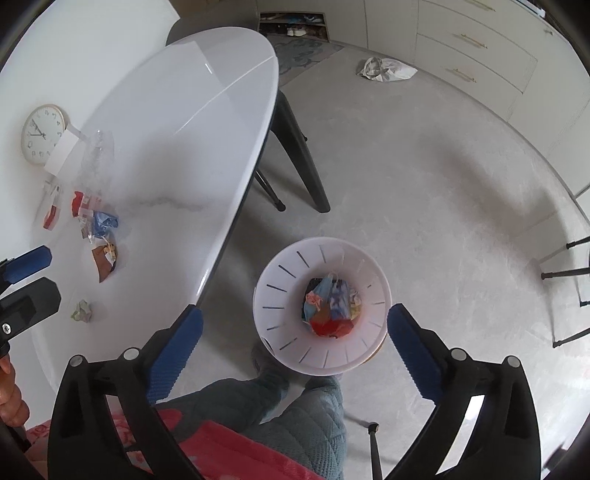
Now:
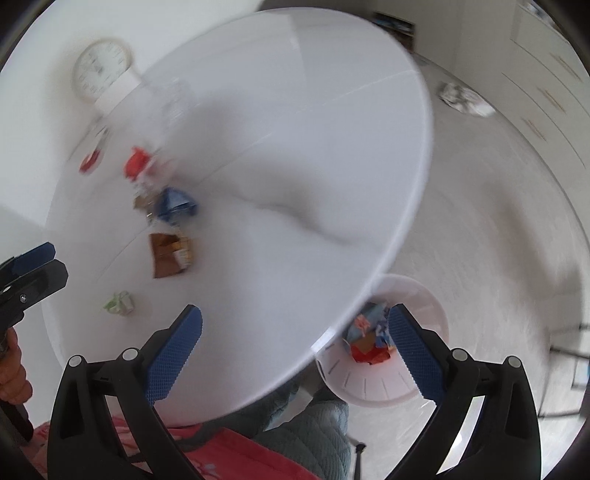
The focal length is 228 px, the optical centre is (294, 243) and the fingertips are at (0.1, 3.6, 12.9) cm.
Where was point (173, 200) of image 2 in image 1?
[100, 219]
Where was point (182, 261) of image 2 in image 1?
[110, 260]
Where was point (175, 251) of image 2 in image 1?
[105, 254]
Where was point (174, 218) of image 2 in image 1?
[105, 233]
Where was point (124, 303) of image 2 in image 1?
[84, 309]
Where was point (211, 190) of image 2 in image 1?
[125, 204]
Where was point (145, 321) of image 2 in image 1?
[104, 322]
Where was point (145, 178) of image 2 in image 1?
[84, 211]
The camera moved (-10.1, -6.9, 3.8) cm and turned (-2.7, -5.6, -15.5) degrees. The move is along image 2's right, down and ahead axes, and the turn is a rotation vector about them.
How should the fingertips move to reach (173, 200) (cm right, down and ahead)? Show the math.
Same point in image 1: (100, 219)
Lens distortion: too large to triangulate
Depth by eye ≈ 21.5 cm
Right of the camera ≈ -12.9 cm
Down from the camera ≈ -4.6 cm
From the fingertips = (right, down, depth) - fingertips = (-12.9, -4.6, 21.5) - (0.1, 3.6, 12.9) = (-13.0, -8.2, 8.6) cm
Between the fingers? no
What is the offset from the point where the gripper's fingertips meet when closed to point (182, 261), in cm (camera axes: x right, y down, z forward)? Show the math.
Same point in image 1: (110, 260)
Lens distortion: too large to triangulate
Depth by eye ≈ 21.3 cm
Right of the camera ≈ -11.5 cm
Down from the camera ≈ 1.8 cm
From the fingertips = (right, down, depth) - fingertips = (-11.5, 1.8, 21.3) - (0.1, 3.6, 12.9) = (-11.6, -1.8, 8.4) cm
Between the fingers? no
